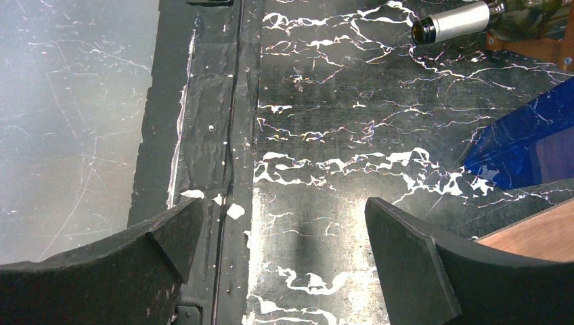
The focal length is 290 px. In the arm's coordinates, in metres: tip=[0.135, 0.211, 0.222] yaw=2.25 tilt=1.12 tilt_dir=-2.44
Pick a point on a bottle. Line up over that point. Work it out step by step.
Bottle: pixel (517, 19)
Going straight down, the gripper lands at: (294, 223)
Offset right in the picture ≈ 0.229 m
Offset up in the picture ≈ 0.190 m
Picture right, in the arm's axes = (cos(yaw), sin(yaw)) = (cos(2.25), sin(2.25)) = (-0.628, 0.778)
Picture up, in the arm's axes = (-sin(yaw), cos(yaw)) = (-0.778, -0.628)
Move = offset right × picture right + offset up × picture up = 0.229 × (-0.628, 0.778) + 0.190 × (-0.778, -0.628) = (-0.292, 0.059) m
New position = tip + move = (0.135, 0.211) + (-0.292, 0.059) = (-0.157, 0.270) m
Distance to move = √((-0.292)² + 0.059²) = 0.298 m
Lined up to begin with (within 0.02 m)? 0.298 ≥ 0.02, so no
